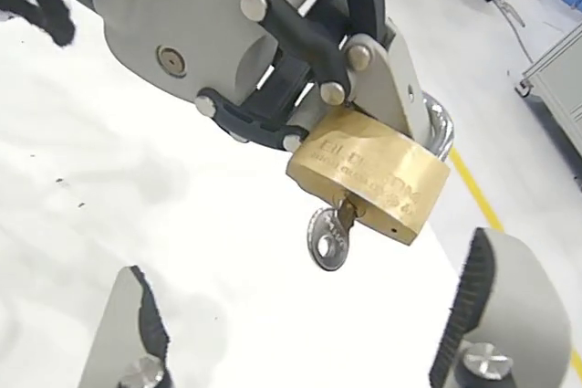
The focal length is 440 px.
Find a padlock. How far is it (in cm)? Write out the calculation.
Location: (352, 157)
Opposite edges: (308, 136), (432, 207)
Apparent span = sqrt((432 - 308)^2 + (207 - 136)^2) = 143 px
True span: about 4.9 cm
Distance from the camera = focal length * true span / apparent span = 440 * 4.9 / 143 = 15.1 cm
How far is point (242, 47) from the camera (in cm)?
13.4
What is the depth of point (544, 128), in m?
3.114
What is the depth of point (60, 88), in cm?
33.8
